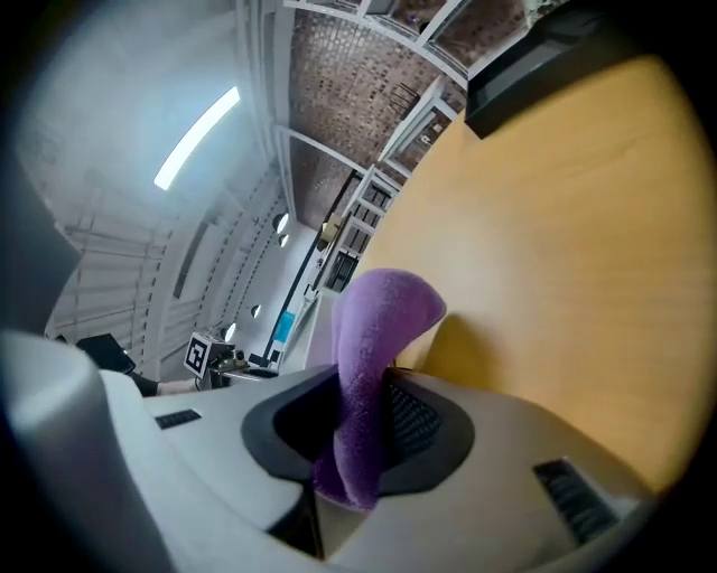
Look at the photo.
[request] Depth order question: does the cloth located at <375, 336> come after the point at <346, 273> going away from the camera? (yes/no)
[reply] No.
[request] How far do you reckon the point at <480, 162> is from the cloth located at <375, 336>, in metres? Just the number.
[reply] 0.225
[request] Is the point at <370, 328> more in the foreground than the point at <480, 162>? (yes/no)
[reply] Yes.
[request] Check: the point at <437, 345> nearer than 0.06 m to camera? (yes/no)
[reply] No.
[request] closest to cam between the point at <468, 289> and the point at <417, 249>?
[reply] point at <468, 289>
